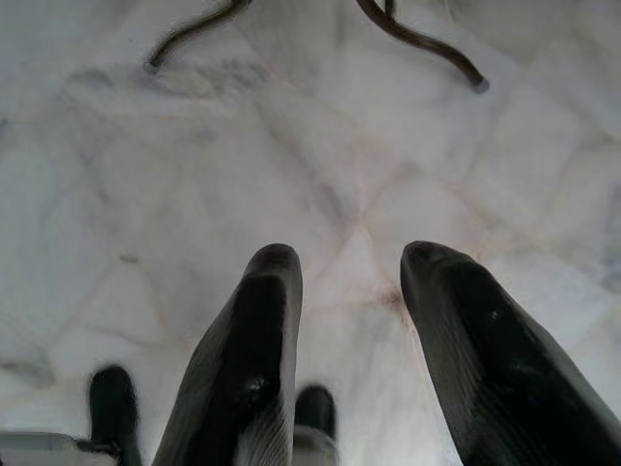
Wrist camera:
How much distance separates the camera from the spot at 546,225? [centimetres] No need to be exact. roughly 68 centimetres
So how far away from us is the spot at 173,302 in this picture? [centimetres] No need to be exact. roughly 66 centimetres
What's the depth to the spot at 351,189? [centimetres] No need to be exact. roughly 69 centimetres
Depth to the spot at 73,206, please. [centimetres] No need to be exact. roughly 72 centimetres
